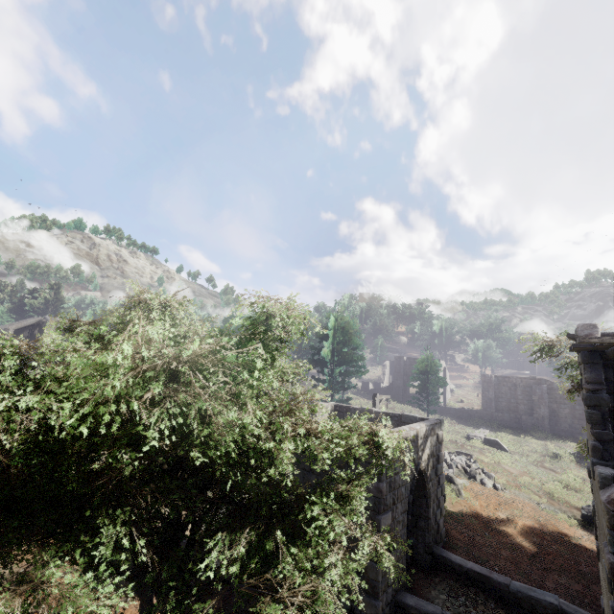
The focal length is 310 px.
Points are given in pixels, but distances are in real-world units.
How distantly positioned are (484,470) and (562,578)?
10.3 metres

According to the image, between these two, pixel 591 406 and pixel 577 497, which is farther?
pixel 577 497

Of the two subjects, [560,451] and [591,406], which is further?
[560,451]

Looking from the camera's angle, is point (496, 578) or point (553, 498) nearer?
point (496, 578)

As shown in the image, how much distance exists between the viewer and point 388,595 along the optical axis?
8.74 meters

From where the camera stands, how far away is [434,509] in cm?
1198

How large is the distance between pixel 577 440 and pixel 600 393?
103ft

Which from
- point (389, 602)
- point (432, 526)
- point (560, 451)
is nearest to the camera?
point (389, 602)

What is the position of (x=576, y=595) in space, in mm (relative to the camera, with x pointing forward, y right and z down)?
(11102, 9731, 10425)

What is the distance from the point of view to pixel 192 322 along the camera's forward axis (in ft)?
26.2

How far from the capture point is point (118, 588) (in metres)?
4.82

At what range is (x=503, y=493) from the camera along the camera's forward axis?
18.0m

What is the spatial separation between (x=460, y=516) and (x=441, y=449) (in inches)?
198

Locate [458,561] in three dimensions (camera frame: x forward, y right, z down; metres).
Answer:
(10.90, 5.36, 9.04)

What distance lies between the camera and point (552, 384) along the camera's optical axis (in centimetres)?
3394

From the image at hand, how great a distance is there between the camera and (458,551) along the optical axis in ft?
39.8

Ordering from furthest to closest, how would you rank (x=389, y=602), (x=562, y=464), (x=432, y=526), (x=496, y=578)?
(x=562, y=464) > (x=432, y=526) > (x=496, y=578) > (x=389, y=602)

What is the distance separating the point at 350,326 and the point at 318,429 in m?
22.5

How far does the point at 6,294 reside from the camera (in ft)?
225

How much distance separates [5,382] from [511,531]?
19.7m

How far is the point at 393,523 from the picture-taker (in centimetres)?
930

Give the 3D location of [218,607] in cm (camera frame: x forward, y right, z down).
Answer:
(838, -242, 820)

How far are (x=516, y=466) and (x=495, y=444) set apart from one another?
168 inches
